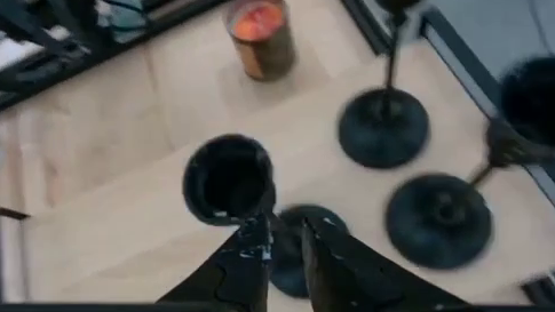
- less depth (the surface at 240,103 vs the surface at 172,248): surface at 172,248
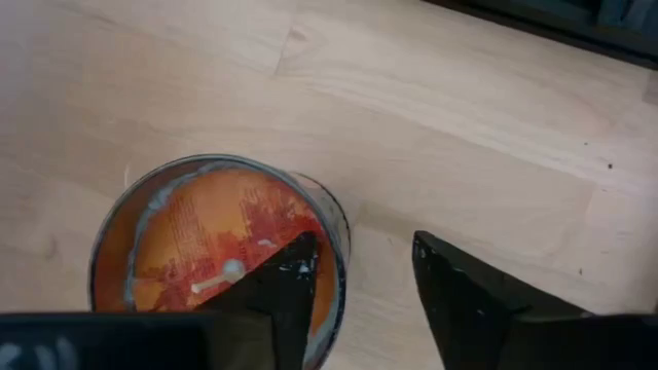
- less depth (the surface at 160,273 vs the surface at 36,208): surface at 160,273
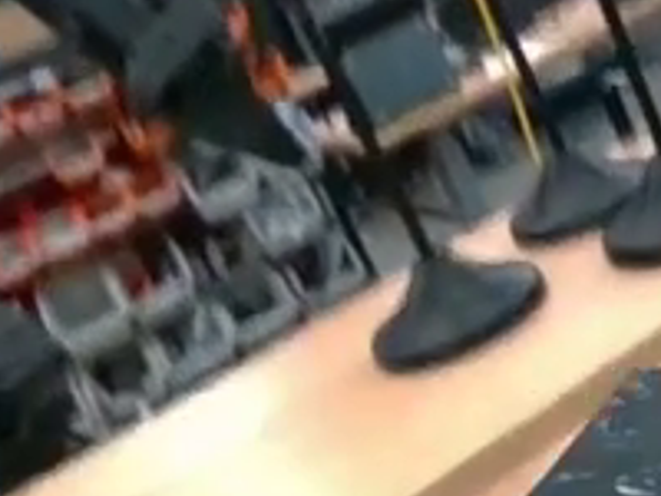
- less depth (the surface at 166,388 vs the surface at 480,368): surface at 480,368
